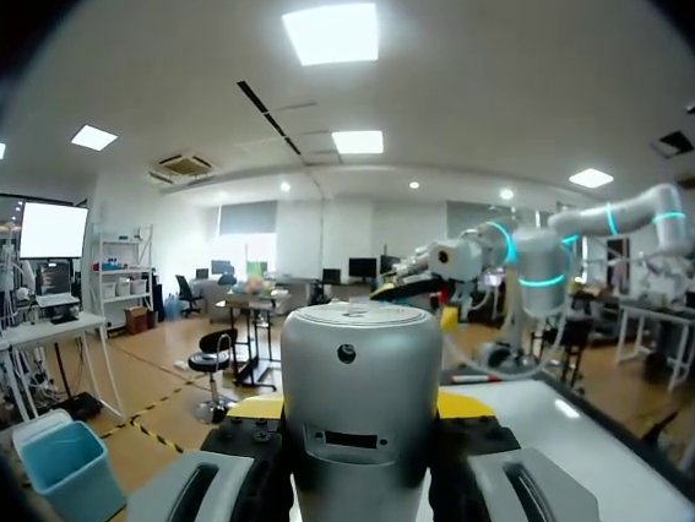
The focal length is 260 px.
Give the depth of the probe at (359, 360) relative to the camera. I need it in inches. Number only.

2.5

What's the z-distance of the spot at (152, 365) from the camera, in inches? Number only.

79.3

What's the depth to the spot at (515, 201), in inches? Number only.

171.5

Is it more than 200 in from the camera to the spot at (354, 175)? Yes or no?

No

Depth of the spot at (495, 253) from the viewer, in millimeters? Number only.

448

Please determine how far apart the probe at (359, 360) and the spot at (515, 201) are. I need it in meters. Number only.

5.589

